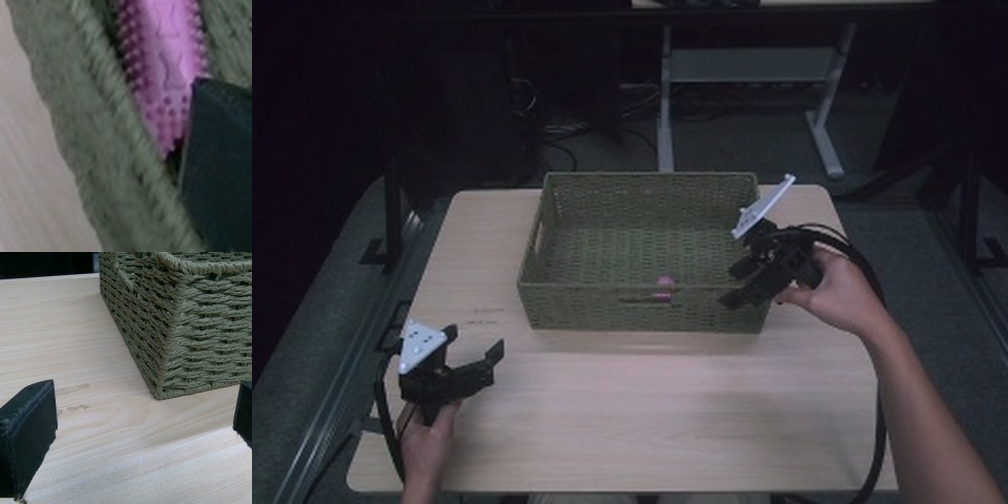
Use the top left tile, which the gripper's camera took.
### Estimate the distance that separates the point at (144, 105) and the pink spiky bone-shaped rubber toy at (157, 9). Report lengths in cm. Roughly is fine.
4

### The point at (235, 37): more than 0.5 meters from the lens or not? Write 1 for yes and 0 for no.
0

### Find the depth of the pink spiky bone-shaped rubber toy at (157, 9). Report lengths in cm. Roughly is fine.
23

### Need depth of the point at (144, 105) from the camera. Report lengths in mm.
227

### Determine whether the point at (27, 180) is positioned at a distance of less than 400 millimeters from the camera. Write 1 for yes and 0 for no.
1

